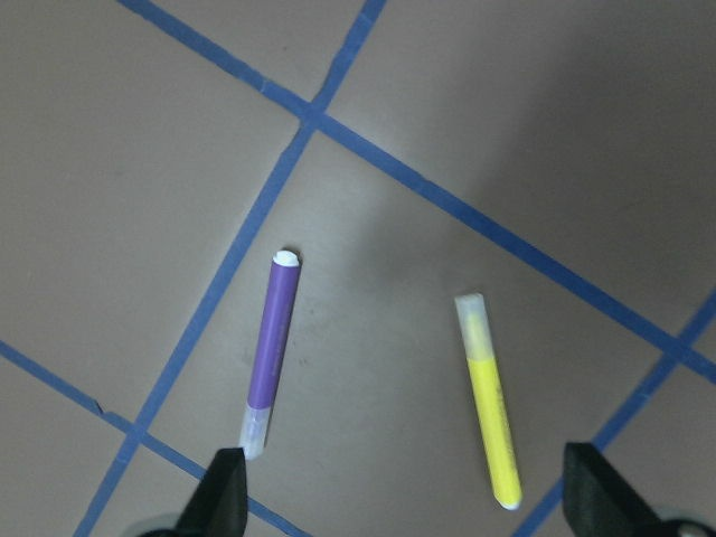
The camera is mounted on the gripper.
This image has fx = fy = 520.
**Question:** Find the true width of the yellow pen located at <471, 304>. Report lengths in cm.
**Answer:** 1.6

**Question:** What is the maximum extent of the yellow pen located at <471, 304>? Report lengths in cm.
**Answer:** 13.5

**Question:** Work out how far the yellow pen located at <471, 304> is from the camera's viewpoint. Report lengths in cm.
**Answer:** 29.5

